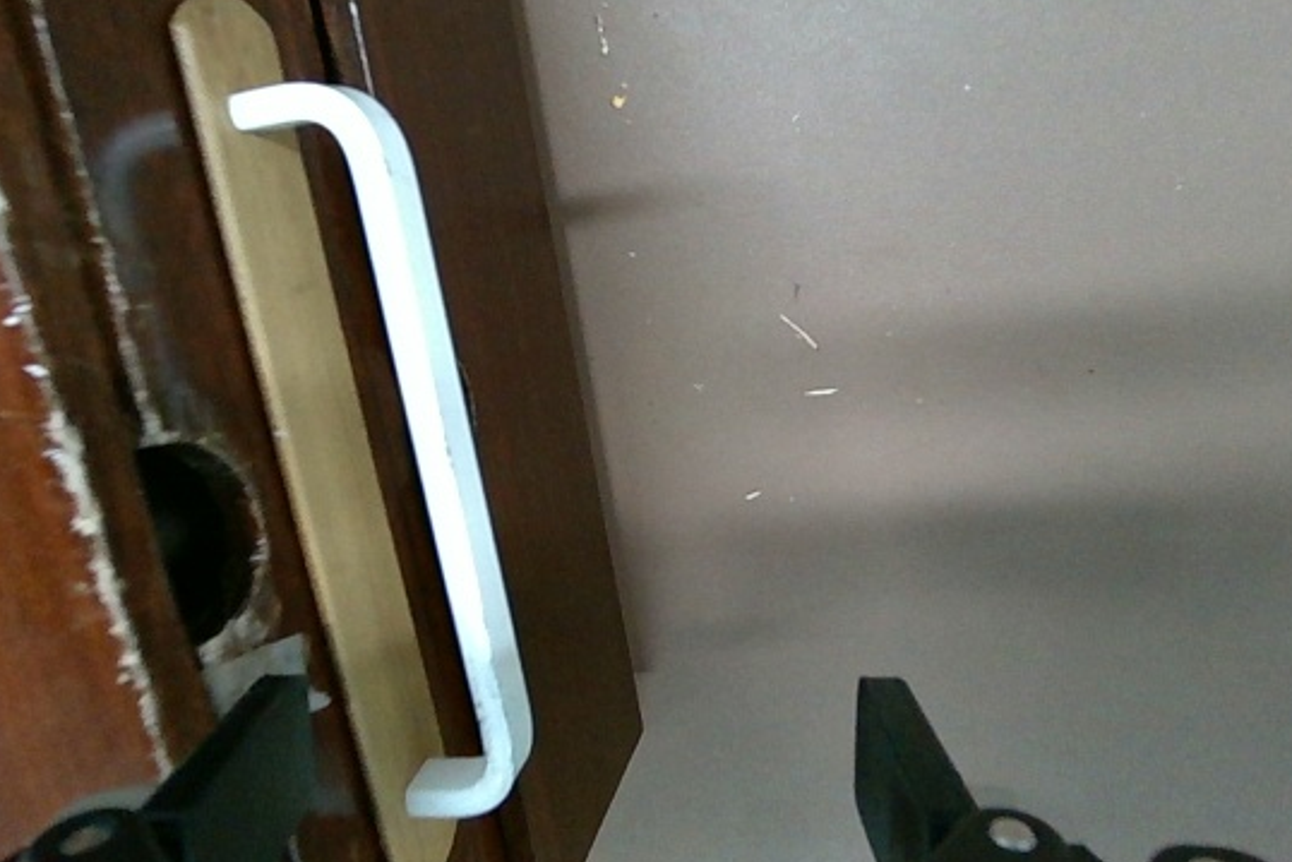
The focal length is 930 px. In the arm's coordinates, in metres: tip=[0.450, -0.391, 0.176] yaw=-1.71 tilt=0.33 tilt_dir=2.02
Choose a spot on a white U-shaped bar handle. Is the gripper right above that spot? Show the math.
White U-shaped bar handle: pixel (433, 447)
Where the gripper would land: (751, 389)
Gap right in the image ≈ -0.041 m
Gap up in the image ≈ 0.034 m (measured parallel to the ground, though from here the point appears below the landing spot)
Image right, in the arm's axes = (cos(yaw), sin(yaw)) = (cos(-1.71), sin(-1.71)) = (-0.139, -0.990)
Image up, in the arm's axes = (-sin(yaw), cos(yaw)) = (0.990, -0.139)
Move = gap right × image right + gap up × image up = -0.041 × (-0.139, -0.990) + 0.034 × (0.990, -0.139) = (0.039, 0.036) m
Target = tip + move = (0.450, -0.391) + (0.039, 0.036) = (0.489, -0.355) m
Length of the move = √(0.039² + 0.036²) = 0.053 m
Lined up (within 0.02 m)? 0.053 ≥ 0.02, so no
